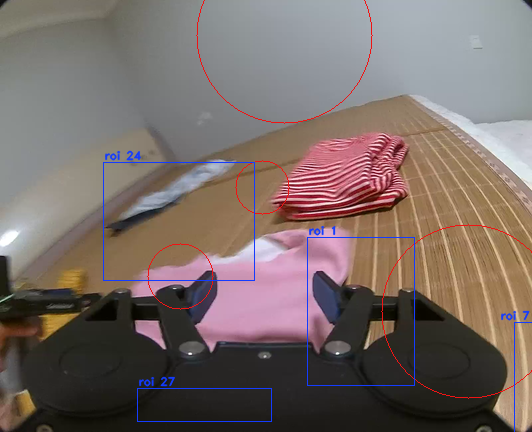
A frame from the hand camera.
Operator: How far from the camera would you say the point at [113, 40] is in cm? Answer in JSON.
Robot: {"answer_cm": 163.2}
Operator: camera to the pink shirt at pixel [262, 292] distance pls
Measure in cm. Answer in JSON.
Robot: {"answer_cm": 26.1}
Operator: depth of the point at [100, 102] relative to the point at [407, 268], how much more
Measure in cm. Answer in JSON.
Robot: {"answer_cm": 140.9}
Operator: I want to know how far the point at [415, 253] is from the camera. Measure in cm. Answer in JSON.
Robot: {"answer_cm": 22.4}
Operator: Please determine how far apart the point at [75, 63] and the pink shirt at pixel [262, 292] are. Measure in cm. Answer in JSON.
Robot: {"answer_cm": 242.7}
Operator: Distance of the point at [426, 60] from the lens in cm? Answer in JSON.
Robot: {"answer_cm": 100.1}
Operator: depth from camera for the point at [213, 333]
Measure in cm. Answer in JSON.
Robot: {"answer_cm": 23.6}
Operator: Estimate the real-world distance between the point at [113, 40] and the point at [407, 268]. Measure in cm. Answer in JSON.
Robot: {"answer_cm": 279.5}
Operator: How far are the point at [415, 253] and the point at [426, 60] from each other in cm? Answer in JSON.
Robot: {"answer_cm": 147.9}
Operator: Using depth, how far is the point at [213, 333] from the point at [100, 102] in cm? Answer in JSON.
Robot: {"answer_cm": 221.2}
